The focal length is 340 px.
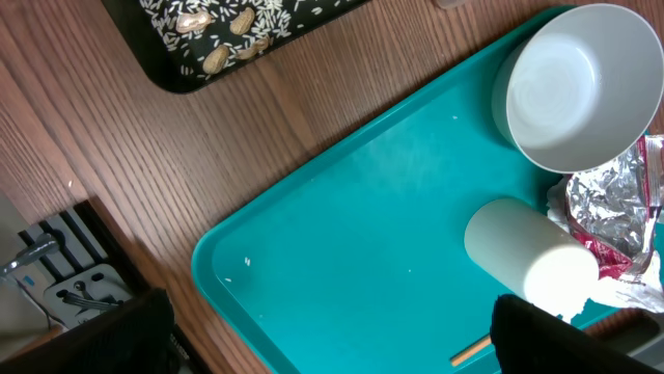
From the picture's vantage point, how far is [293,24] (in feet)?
0.866

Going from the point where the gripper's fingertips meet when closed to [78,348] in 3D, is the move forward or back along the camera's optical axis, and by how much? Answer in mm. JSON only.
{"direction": "back", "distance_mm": 34}

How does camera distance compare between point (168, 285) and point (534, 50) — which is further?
point (168, 285)

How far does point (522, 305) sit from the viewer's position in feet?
0.272

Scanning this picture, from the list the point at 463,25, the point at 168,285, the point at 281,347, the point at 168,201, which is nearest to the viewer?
the point at 463,25

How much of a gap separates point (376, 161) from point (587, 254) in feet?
0.565

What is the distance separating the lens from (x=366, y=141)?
0.294 m

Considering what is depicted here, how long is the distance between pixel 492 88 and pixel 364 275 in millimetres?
205

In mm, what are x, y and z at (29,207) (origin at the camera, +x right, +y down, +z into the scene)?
(-268, 17, 294)

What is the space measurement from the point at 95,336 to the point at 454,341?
0.367 meters

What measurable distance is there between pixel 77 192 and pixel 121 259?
0.070 m

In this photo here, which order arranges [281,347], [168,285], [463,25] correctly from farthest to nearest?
[281,347]
[168,285]
[463,25]

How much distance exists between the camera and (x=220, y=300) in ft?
1.057

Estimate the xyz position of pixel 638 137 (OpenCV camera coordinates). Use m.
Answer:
(0.234, -0.038, 0.256)

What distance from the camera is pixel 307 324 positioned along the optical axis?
0.341m

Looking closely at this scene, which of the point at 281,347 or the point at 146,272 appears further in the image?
the point at 281,347

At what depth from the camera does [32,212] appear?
295mm

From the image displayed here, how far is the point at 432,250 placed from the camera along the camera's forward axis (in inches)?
12.87

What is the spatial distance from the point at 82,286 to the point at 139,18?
227 millimetres

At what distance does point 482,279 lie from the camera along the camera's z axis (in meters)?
0.340

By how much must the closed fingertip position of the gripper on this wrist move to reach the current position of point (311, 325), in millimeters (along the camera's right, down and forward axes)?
(-21, 106, 246)

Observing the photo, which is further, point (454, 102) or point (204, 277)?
point (204, 277)

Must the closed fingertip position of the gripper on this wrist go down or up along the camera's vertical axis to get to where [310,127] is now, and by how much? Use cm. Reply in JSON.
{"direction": "up", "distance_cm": 8.5}

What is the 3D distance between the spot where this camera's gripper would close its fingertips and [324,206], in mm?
213

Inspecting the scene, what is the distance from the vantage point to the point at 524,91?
0.286 m

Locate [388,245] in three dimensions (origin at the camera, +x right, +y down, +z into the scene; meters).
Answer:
(0.052, 0.055, 0.322)

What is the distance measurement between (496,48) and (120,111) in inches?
12.21
